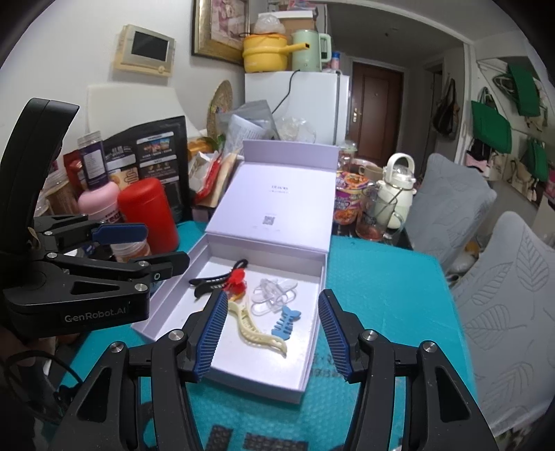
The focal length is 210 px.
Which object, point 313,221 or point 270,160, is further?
point 270,160

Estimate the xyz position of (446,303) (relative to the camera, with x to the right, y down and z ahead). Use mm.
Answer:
(318, 121, 280)

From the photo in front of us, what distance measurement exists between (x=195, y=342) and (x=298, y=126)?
751 millimetres

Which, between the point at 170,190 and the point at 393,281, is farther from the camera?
the point at 170,190

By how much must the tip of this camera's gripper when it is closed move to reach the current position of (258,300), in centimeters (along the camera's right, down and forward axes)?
(-2.3, 6.3, 19.3)

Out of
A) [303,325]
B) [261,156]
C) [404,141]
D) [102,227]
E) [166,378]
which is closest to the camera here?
[166,378]

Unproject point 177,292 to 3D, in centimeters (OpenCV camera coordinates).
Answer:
(-15.1, 8.8, 30.7)

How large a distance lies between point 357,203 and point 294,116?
64.4 centimetres

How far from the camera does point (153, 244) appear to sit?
0.374 m

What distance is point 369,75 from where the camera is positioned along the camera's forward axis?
2.550 m

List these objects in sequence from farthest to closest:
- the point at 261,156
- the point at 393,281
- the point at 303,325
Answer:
1. the point at 261,156
2. the point at 393,281
3. the point at 303,325

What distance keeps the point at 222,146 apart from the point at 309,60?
633mm

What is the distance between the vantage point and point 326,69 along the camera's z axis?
796 mm

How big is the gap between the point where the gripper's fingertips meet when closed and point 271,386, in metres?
0.118

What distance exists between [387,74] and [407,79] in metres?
0.356

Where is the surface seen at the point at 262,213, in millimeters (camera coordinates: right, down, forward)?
(-19, -42, 389)

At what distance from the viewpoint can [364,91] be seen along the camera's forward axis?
2.759 metres

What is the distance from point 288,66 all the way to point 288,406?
1.214 meters

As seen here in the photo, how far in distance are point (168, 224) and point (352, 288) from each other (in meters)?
0.365

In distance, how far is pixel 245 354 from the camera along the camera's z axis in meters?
0.247

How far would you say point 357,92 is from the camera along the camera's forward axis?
2.813 metres

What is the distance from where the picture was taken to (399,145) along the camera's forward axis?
292.3cm

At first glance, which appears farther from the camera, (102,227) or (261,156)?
(261,156)

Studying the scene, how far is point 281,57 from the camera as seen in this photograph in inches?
29.24

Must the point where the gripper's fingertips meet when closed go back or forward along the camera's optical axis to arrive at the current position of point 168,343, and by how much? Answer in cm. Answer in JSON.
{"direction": "back", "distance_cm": 5.9}

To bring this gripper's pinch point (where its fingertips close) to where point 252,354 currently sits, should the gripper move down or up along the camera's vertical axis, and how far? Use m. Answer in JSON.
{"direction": "down", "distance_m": 0.117}

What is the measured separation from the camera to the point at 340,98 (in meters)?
0.795
